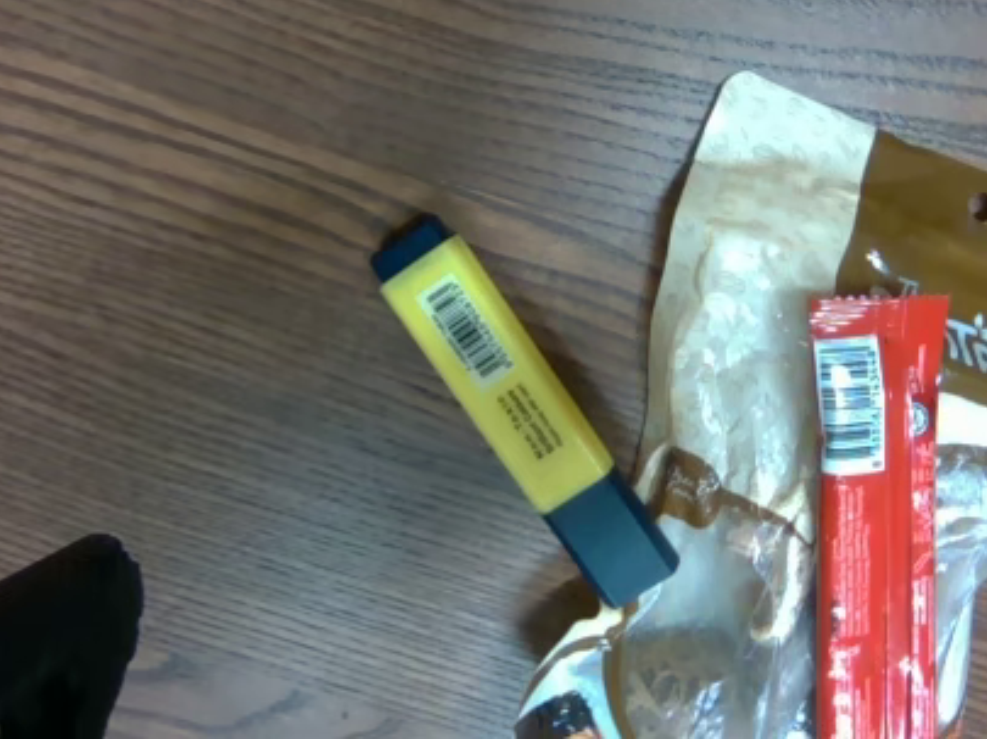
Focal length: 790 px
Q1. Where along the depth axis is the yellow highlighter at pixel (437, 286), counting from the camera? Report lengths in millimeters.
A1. That's 204 millimeters.

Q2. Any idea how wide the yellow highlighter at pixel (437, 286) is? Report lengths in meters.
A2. Best guess: 0.024 meters.

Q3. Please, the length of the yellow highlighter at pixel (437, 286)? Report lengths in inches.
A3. It's about 4.6 inches long.

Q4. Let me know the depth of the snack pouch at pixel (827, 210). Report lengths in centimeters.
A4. Somewhere near 20.3 centimeters.

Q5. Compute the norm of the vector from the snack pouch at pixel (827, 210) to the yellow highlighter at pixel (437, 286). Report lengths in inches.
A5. About 4.0 inches.

